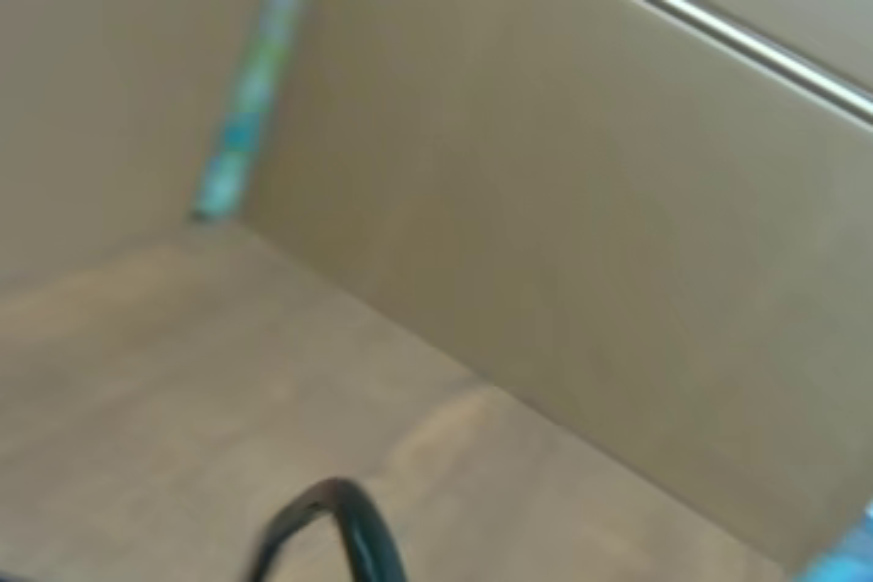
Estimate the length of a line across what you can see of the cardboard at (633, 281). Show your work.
Real size ≈ 41.9 cm
Edge pixels: (562, 420), (748, 62)
Apparent size = sqrt((748 - 562)^2 + (420 - 62)^2) = 403 px
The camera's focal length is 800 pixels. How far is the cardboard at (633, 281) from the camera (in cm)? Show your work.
Depth = focal length * real size / apparent size = 800 * 41.9 / 403 = 83.2 cm
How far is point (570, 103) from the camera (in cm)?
80.9
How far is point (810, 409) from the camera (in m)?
0.84
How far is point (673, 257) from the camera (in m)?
0.83
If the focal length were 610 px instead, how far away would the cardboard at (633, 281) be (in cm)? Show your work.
Depth = focal length * real size / apparent size = 610 * 41.9 / 403 = 63.4 cm
